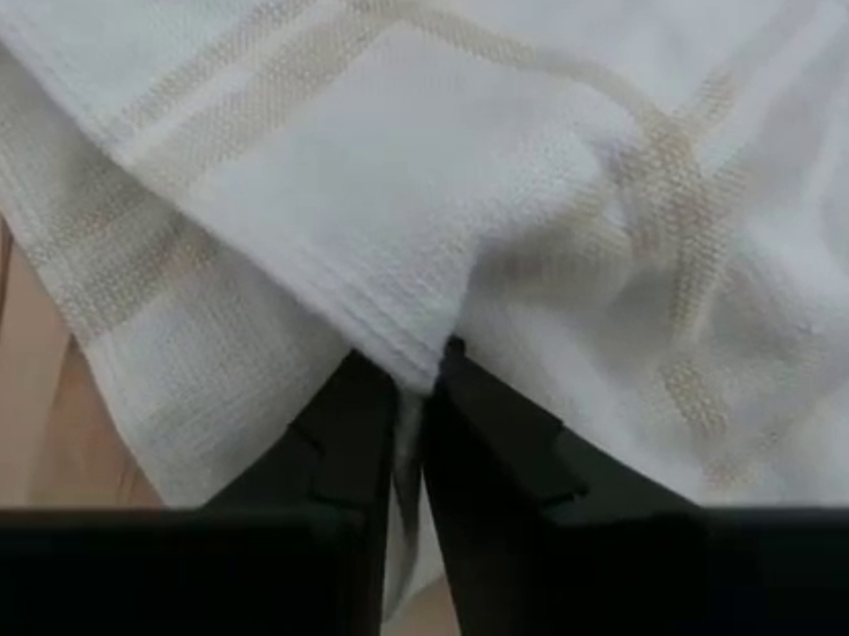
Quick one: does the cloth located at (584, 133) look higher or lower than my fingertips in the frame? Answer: Higher.
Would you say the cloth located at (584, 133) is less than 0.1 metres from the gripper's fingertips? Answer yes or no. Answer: Yes.
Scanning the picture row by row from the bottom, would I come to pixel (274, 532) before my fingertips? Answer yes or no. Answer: Yes.
